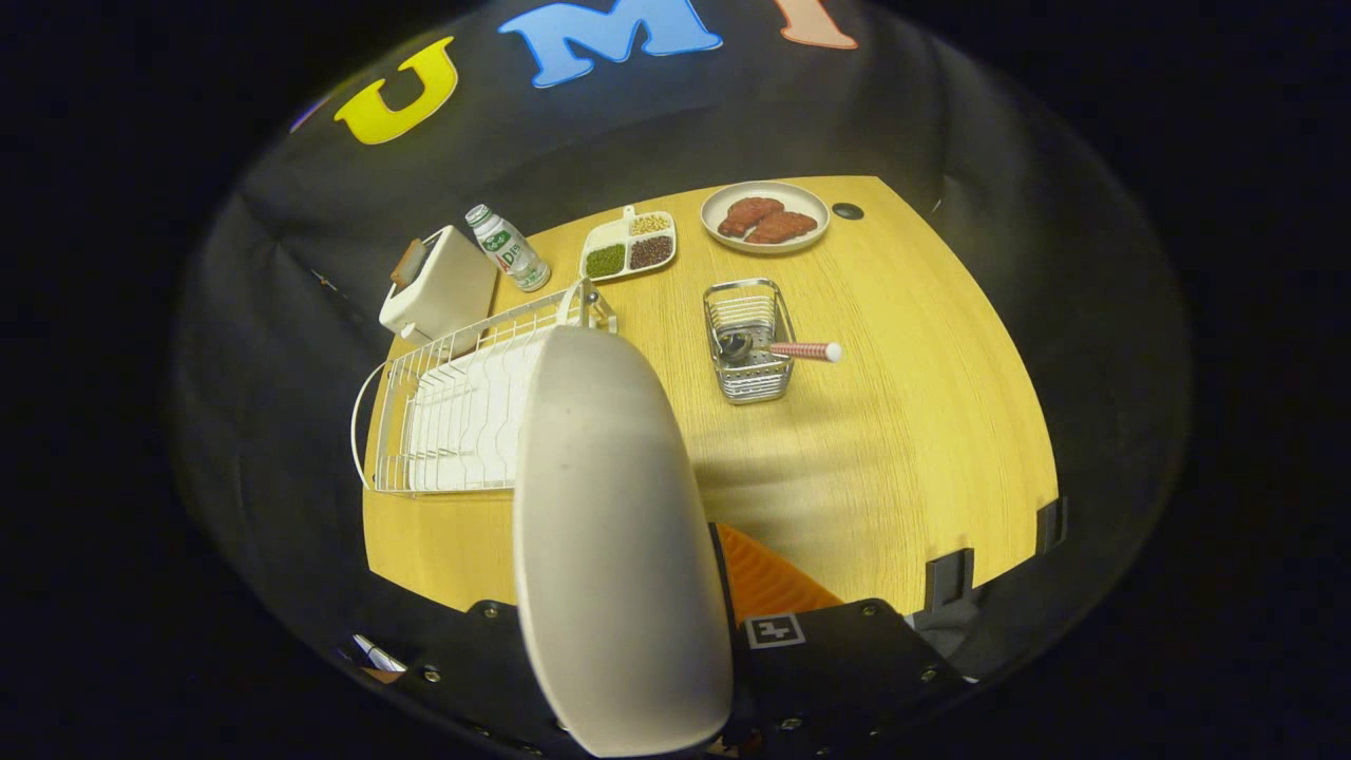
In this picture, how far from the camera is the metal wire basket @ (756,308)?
approx. 34.4 centimetres
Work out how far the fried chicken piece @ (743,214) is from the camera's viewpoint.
approx. 45.6 centimetres
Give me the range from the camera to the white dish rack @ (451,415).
approx. 43.7 centimetres
